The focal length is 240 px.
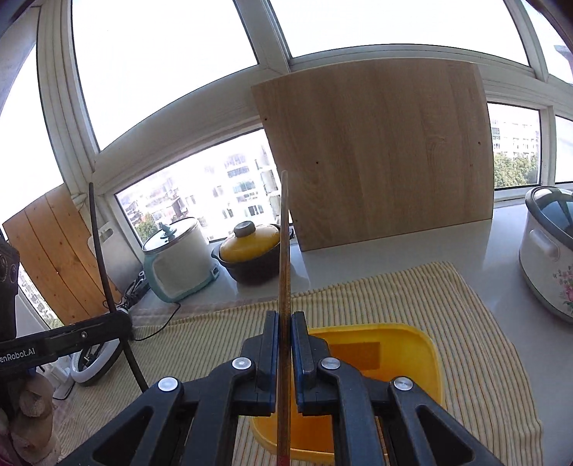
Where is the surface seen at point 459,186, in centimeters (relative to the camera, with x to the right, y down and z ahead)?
(42.1, -12.4, 46.0)

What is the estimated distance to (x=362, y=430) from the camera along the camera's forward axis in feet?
0.15

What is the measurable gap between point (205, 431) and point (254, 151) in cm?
62.0

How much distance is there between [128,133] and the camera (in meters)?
0.53

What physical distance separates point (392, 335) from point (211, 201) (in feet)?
2.05

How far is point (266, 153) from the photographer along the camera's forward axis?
1.963ft

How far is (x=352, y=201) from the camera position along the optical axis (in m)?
0.52

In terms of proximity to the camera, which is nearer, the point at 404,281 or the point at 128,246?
the point at 404,281

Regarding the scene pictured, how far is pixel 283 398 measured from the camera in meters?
0.10

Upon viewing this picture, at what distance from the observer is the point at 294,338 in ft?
0.32

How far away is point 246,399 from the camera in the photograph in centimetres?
6.2

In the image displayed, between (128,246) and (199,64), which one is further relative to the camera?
(128,246)

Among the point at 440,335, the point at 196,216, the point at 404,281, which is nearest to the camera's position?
the point at 440,335

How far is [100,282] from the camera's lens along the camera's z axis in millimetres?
580

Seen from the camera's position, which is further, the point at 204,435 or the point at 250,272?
the point at 250,272

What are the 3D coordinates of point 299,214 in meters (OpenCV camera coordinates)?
(0.031, -0.044, 0.553)

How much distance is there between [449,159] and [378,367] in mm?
484

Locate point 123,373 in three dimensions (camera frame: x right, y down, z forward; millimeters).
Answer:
(-350, 290, 348)

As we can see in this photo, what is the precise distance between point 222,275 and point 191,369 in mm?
291

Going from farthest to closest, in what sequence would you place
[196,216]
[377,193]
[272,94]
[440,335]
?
[196,216] → [377,193] → [272,94] → [440,335]

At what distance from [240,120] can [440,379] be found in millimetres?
570

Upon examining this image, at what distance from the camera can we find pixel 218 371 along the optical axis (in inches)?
2.77

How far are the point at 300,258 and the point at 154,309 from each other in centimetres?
41.0
